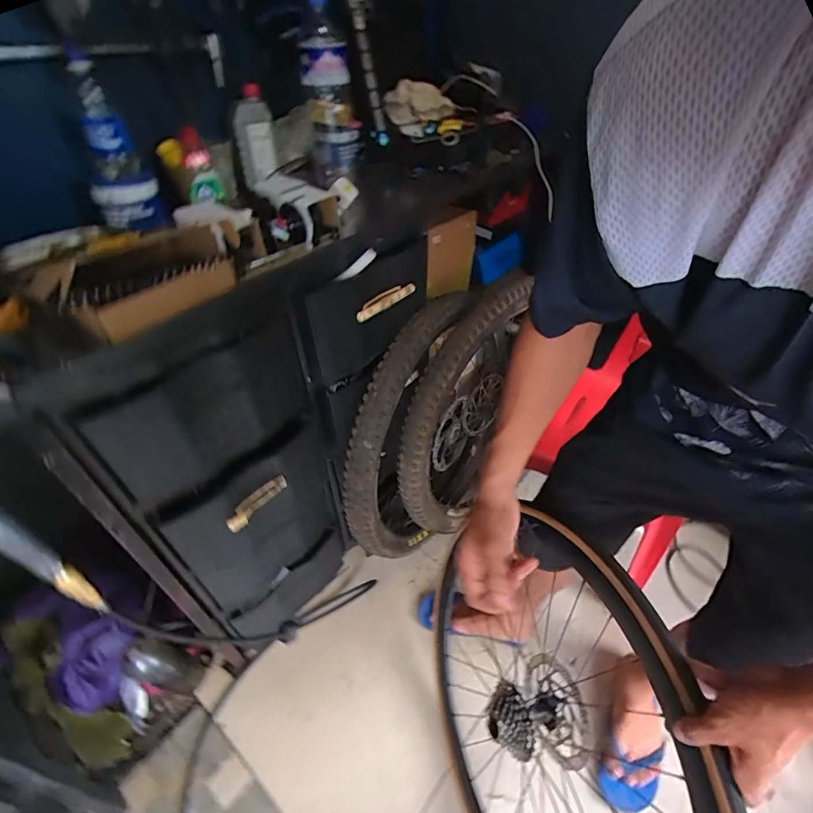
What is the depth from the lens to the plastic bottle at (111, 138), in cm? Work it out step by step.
Edge pixels: (67, 46), (167, 227)
Actual span parallel to the image plane ≈ 34.3 cm
Span in the image = √((167 - 67)² + (227 - 46)²) = 207 px
Focal length ≈ 440 px
Depth = focal length · actual span / span in the image = 440 · 34.3 / 207 = 72.9 cm
